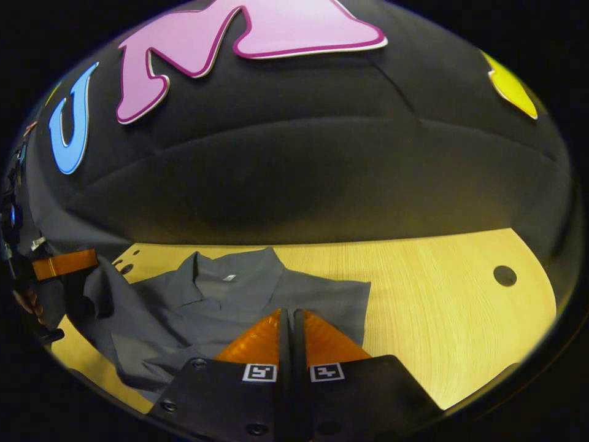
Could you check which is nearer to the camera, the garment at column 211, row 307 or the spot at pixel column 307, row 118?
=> The spot at pixel column 307, row 118
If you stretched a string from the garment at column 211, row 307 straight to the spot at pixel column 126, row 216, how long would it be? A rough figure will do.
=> 15 inches
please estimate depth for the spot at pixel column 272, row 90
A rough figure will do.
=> 6 inches
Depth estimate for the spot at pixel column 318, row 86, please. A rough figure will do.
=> 6 inches
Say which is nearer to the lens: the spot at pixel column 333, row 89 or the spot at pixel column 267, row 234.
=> The spot at pixel column 333, row 89
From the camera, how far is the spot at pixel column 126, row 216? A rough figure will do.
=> 15 inches
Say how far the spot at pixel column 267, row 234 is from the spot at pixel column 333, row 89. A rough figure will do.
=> 11 inches
